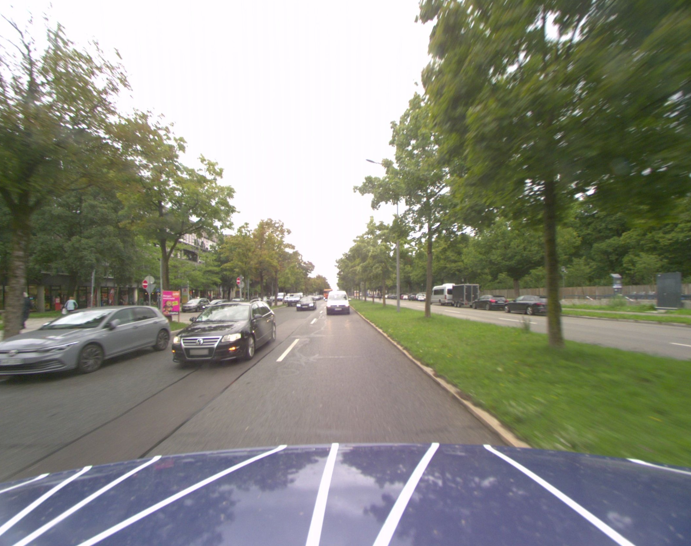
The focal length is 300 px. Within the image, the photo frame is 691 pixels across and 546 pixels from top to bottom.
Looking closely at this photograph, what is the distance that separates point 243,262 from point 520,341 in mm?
23136

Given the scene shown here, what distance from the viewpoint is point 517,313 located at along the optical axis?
22.3 metres

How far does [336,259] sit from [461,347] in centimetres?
4783

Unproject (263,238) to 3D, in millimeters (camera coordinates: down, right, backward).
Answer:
(-3658, -8929, -31961)

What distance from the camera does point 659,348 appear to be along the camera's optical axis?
819cm

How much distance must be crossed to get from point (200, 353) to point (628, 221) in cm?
877

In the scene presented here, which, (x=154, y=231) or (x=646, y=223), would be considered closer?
(x=646, y=223)

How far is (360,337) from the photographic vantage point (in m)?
10.7

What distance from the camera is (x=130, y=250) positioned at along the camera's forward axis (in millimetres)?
26629

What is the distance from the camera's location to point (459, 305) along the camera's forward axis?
1304 inches

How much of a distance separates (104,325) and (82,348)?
906 mm

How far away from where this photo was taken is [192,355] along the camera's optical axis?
6163mm

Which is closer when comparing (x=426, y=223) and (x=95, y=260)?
(x=426, y=223)

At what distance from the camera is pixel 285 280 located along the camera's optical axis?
47.1 metres

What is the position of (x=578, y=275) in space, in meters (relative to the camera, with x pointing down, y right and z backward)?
(0.47, 29.03, -38.36)

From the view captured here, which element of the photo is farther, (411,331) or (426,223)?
(426,223)

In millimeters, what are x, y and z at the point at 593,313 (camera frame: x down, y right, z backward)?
(2614, 15404, -18903)

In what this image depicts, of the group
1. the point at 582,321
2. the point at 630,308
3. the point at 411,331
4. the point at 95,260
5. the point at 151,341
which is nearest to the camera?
the point at 151,341

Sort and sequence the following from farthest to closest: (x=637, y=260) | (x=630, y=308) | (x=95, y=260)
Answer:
(x=637, y=260)
(x=95, y=260)
(x=630, y=308)

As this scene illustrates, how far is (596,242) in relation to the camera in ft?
142

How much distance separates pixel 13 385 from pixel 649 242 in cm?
5056

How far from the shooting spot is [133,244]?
2801 cm

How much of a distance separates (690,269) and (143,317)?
5230 cm
